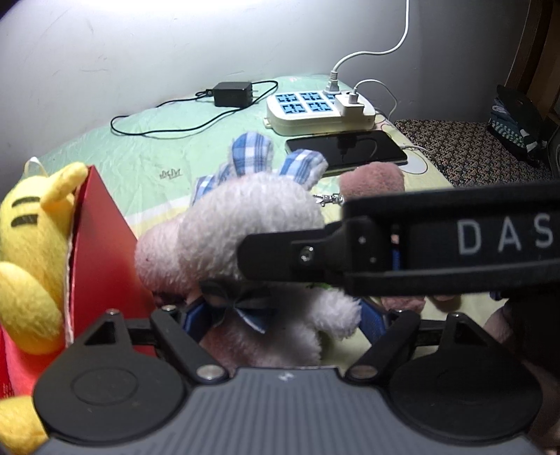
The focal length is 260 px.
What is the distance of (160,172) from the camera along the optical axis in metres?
0.318

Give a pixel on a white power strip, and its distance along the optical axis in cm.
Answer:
[320,110], 35.7 cm

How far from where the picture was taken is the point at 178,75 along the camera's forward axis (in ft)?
1.362

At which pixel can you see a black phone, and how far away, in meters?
(346, 147), 0.344 meters

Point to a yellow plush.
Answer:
[31,245]

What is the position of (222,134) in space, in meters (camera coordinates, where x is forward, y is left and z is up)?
(0.369, 0.101, 0.150)

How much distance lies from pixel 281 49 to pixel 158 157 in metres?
0.346

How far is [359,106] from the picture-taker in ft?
1.115

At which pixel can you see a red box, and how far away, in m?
(102, 245), 0.130 m

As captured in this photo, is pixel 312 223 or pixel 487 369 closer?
pixel 487 369

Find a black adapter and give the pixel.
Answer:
(232, 94)

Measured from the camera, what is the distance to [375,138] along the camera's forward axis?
1.183 feet

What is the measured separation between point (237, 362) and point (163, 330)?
2.45 inches

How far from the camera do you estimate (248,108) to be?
0.421 meters

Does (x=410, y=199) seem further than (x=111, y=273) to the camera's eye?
No

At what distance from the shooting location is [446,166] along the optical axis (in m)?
0.552

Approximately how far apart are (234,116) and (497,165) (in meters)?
0.765

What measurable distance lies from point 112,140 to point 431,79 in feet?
2.819

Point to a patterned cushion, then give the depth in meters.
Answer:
(472,147), 0.629 meters

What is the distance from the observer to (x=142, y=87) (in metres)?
0.399

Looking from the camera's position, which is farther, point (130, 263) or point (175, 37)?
point (175, 37)

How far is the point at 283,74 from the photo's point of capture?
1.642 ft

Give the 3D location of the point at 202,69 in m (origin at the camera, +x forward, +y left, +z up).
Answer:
(0.427, 0.173, 0.326)
